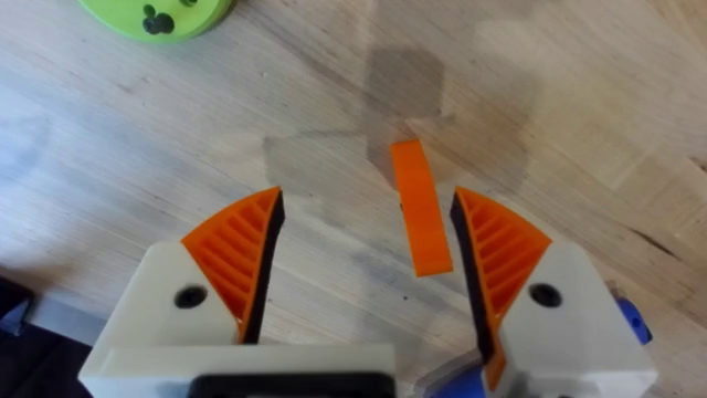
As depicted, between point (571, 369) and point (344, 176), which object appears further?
point (344, 176)

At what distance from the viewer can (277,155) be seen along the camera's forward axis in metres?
0.28

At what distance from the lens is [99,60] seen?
24.3 centimetres

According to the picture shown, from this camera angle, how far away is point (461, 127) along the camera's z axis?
0.27 m

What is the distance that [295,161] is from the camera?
0.912 feet

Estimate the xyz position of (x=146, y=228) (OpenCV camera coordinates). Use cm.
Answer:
(-15.6, 2.6, 29.8)

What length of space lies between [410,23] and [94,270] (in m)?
0.29

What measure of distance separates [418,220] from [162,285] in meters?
0.13

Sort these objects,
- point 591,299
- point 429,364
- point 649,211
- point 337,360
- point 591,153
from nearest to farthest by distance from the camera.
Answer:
point 337,360 → point 591,299 → point 591,153 → point 649,211 → point 429,364

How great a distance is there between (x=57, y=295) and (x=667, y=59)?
47.3 cm

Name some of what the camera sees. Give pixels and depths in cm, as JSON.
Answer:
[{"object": "narrow orange strip", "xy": [420, 210], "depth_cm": 21.8}]

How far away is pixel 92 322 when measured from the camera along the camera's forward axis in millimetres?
339

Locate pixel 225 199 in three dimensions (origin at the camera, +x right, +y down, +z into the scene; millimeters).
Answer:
(-95, 4, 289)

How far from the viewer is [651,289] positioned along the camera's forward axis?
13.48 inches

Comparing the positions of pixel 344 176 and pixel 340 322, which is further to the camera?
pixel 340 322

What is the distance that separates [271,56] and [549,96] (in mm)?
180

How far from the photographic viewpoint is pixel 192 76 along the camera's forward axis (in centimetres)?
25.0

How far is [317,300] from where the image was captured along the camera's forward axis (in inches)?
13.20
